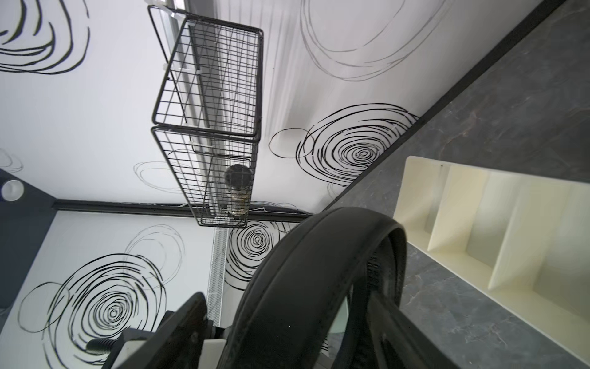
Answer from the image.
(1) The spot at pixel (91, 198) to the spot at pixel (502, 153), how far in cm?
Solution: Roughly 106.9 cm
(2) Give me the range from the camera to the spot at pixel (396, 105). In cm, please.
Solution: Roughly 43.8 cm
(3) So how far away from us is the spot at pixel (502, 153) in this picture in cm?
Solution: Roughly 27.4 cm
(4) how far away is the spot at pixel (91, 198) from the camera in this shot
In cm, please.
Solution: Roughly 71.4 cm
(5) what depth is the spot at pixel (382, 349) at
In cm, please.
Solution: Roughly 8.5 cm
